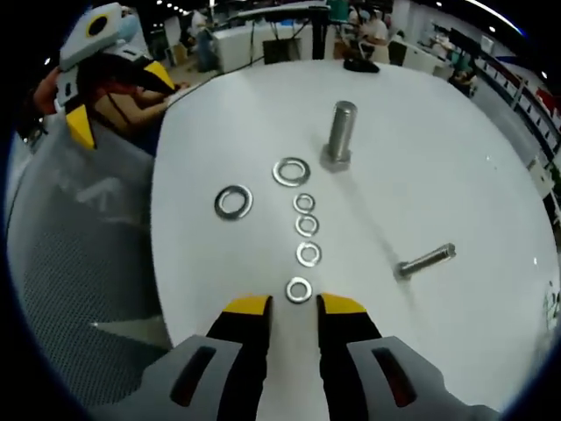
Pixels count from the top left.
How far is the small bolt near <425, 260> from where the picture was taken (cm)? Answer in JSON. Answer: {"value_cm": 10}
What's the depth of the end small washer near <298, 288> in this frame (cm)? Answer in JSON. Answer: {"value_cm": 13}
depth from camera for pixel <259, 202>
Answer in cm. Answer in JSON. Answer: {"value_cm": 16}
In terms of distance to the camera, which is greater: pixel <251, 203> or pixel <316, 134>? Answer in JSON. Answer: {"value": "pixel <316, 134>"}
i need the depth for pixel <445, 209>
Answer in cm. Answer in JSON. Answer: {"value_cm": 15}
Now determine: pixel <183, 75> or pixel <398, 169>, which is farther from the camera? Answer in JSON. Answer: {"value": "pixel <183, 75>"}
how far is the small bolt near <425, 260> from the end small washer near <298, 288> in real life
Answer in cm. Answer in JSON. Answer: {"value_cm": 9}
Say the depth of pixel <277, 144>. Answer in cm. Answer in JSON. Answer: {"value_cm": 20}
